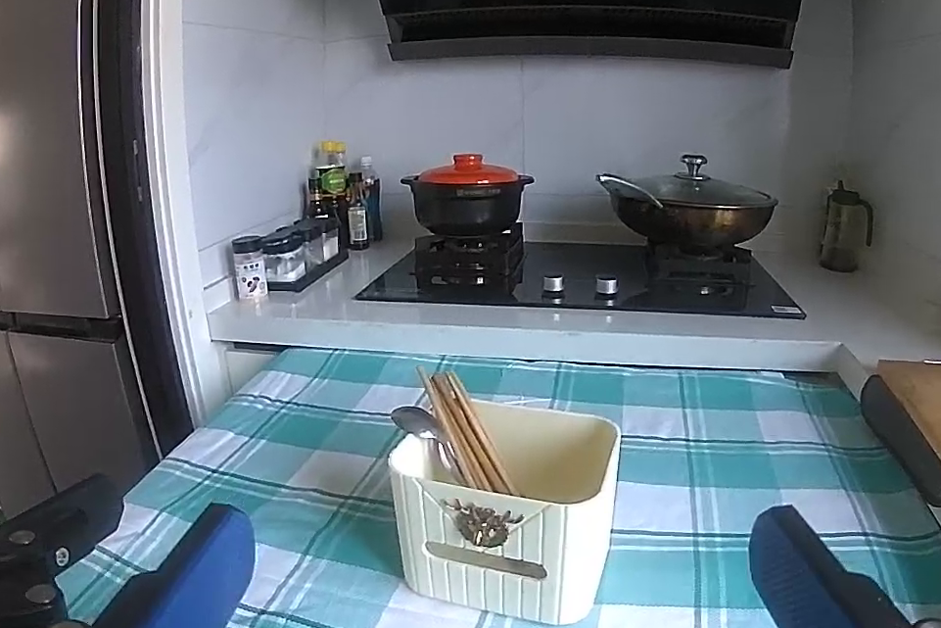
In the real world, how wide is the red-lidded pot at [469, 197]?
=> 215 millimetres
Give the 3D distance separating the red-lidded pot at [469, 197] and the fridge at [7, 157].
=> 957 millimetres
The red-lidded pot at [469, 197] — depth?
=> 1067 millimetres
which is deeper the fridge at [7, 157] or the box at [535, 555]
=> The fridge
